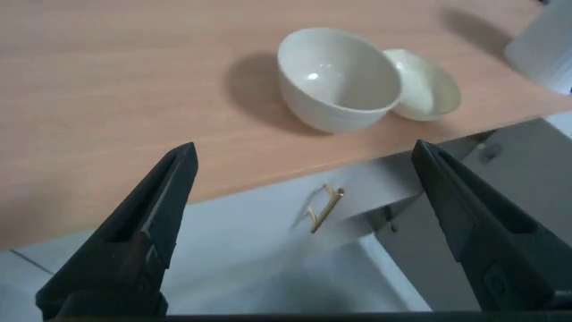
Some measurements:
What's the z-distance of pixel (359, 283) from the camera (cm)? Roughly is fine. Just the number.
103
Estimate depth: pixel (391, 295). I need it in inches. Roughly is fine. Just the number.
41
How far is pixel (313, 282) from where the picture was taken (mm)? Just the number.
990
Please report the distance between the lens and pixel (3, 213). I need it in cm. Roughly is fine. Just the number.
20
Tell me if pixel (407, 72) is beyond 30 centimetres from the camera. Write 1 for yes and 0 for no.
1
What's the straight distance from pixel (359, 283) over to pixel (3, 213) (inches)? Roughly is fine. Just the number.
41
